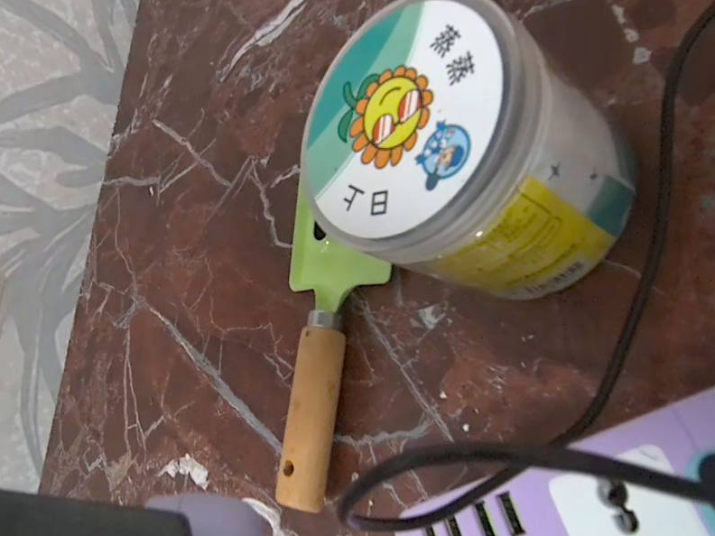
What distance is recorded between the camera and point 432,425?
0.28 m

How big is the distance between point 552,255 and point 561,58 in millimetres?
90

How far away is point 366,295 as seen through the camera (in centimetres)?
31.3

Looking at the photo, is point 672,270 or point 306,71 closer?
point 672,270

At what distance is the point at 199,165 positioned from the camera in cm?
43.5

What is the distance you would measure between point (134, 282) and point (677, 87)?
1.196 feet

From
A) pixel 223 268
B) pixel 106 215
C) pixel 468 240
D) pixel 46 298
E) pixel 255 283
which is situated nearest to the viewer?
pixel 468 240

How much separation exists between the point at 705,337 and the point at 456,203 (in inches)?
3.76

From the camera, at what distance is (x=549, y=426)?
24.9 centimetres

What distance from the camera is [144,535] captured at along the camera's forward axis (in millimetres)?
105

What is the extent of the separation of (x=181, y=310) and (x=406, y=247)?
255 millimetres

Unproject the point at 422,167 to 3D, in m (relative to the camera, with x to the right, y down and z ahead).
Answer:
(0.017, -0.029, 0.197)

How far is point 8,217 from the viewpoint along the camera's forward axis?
0.53 metres

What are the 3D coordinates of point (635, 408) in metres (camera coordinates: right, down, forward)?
(0.088, 0.044, 0.234)

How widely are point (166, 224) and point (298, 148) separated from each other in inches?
5.46

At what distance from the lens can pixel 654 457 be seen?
199mm

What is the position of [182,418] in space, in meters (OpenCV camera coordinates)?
(-0.116, 0.093, 0.387)

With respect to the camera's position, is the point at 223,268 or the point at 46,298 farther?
the point at 46,298

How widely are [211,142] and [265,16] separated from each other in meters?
0.09

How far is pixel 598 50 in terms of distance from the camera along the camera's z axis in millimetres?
267

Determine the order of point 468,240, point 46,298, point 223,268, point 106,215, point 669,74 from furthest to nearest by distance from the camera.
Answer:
1. point 46,298
2. point 106,215
3. point 223,268
4. point 669,74
5. point 468,240

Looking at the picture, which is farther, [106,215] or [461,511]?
[106,215]

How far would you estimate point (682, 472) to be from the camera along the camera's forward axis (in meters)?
0.19
